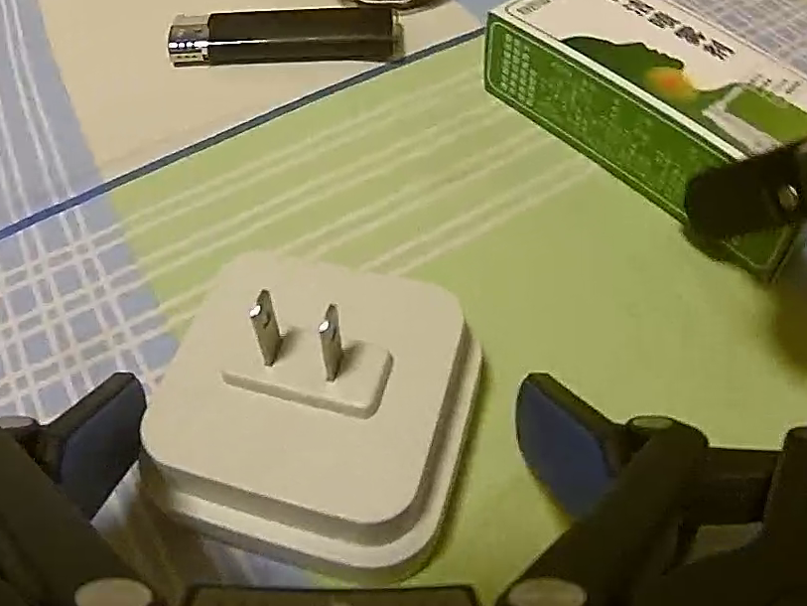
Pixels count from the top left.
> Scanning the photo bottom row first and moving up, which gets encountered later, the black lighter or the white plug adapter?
the black lighter
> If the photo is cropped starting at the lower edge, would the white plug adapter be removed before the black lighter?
yes
